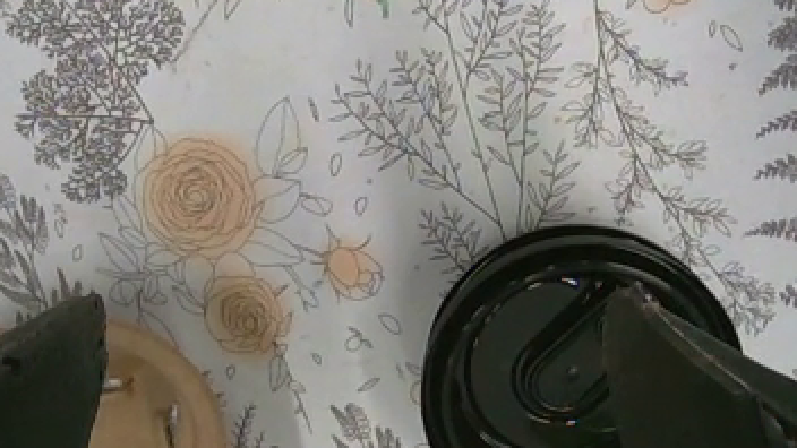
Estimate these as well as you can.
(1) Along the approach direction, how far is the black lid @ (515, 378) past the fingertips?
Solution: 1.9 inches along the approach axis.
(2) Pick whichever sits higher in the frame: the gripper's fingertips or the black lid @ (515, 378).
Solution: The gripper's fingertips are higher in the frame.
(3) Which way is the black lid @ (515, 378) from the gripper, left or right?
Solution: Should be right.
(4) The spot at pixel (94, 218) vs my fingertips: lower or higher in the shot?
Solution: The spot at pixel (94, 218) is higher in the shot.
